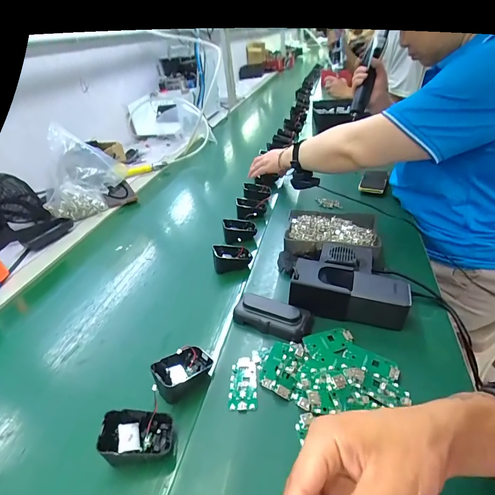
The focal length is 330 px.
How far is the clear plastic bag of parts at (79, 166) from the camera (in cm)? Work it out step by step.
Edges: (57, 123), (57, 217)
Physical span ≈ 22.1 cm
Span in pixels = 217 - 123 = 94 px
Distance = focal length · physical span / span in pixels = 330 · 22.1 / 94 = 77.6 cm
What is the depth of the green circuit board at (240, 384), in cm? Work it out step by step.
Edges: (242, 357), (242, 411)
Physical span ≈ 6.3 cm
Span in pixels = 411 - 357 = 54 px
Distance = focal length · physical span / span in pixels = 330 · 6.3 / 54 = 38.5 cm
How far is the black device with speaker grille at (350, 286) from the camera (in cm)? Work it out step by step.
Edges: (290, 279), (412, 300)
Physical span ≈ 18.4 cm
Span in pixels = √((412 - 290)² + (300 - 279)²) = 124 px
Distance = focal length · physical span / span in pixels = 330 · 18.4 / 124 = 49.0 cm
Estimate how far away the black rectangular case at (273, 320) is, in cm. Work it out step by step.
Edges: (236, 305), (311, 330)
Physical span ≈ 11.0 cm
Span in pixels = √((311 - 236)² + (330 - 305)²) = 79 px
Distance = focal length · physical span / span in pixels = 330 · 11.0 / 79 = 45.9 cm
